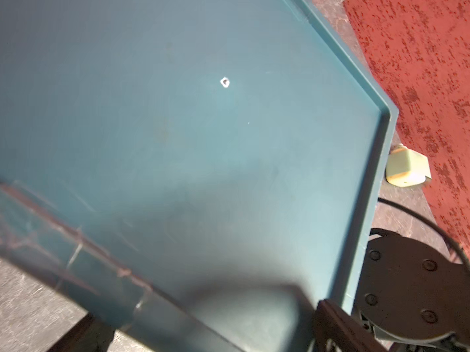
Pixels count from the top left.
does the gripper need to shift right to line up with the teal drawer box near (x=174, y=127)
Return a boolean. false
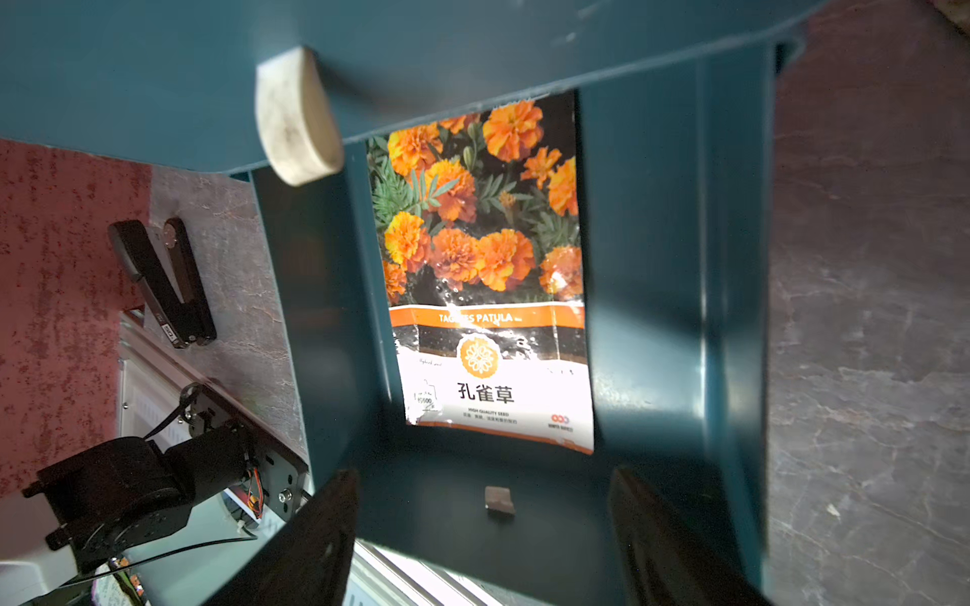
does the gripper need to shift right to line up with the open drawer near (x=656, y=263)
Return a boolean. true
